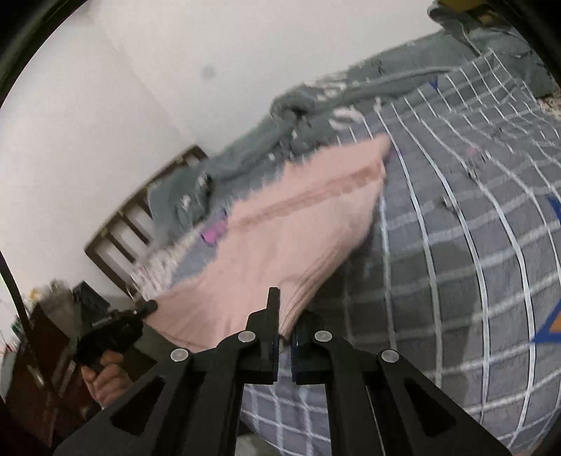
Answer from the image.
Between the dark wooden headboard at 140,218 and the point at 211,253, which is further from where the shot was taken?
Of the pair the point at 211,253 and the dark wooden headboard at 140,218, the one farther out is the dark wooden headboard at 140,218.
How far would I have to move to get from the point at 249,82 to the dark wooden headboard at 140,218 in a straight line? A rough figure will do.
The Euclidean distance from the point at 249,82 to the dark wooden headboard at 140,218 measures 902 mm.
From where the camera stands, is the point at 162,119 or the point at 234,195 closer?
Comparing the point at 162,119 and the point at 234,195, the smaller distance from the camera belongs to the point at 234,195.
Estimate the distance between the camera and the point at 457,194. A rough figure will do.
Looking through the camera, the point at 457,194 is about 161 mm away.
Say the depth of the point at 249,82. A rough figure will do.
The point at 249,82 has a depth from the camera of 868 mm.
For this image, determine the depth of the point at 313,94. A rough figure will do.
The camera's distance to the point at 313,94 comes out to 539 mm.
Does the point at 396,195 fall at a range of less than 100 mm from the camera?
no
